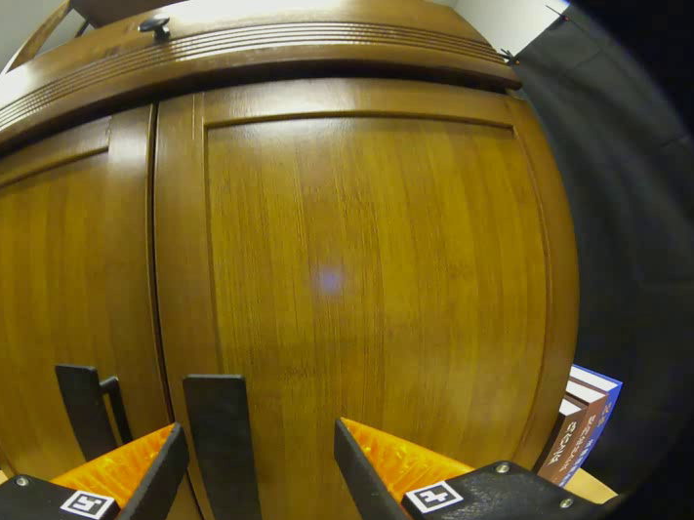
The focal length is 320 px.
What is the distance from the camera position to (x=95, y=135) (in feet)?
0.49

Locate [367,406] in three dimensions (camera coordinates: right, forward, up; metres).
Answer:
(0.018, 0.166, -0.095)

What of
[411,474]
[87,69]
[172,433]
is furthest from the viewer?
[87,69]

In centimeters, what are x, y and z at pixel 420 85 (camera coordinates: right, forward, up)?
(6.3, 18.7, 13.8)

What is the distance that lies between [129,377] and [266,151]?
177 mm

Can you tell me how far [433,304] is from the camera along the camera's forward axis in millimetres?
175

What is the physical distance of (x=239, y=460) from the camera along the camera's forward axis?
12.1 centimetres

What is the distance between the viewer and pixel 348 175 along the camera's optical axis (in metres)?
0.17

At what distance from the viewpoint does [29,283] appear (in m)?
0.13

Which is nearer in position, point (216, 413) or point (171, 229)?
point (216, 413)

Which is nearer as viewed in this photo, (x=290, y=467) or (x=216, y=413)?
(x=216, y=413)

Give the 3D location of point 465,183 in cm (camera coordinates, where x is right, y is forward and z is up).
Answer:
(7.7, 18.3, 5.3)

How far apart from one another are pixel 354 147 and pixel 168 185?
112 millimetres

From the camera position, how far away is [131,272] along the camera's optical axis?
149 mm

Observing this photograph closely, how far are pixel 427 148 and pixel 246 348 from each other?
0.17 m

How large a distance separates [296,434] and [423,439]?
0.277ft

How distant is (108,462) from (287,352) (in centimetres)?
11.2

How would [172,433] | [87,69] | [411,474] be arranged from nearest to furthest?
[411,474]
[172,433]
[87,69]

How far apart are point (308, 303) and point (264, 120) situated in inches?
4.96

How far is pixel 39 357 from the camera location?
0.427 ft

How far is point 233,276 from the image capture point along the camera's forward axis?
0.16 meters

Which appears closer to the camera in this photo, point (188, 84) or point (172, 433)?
point (172, 433)

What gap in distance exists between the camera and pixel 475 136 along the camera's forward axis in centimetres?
18.8
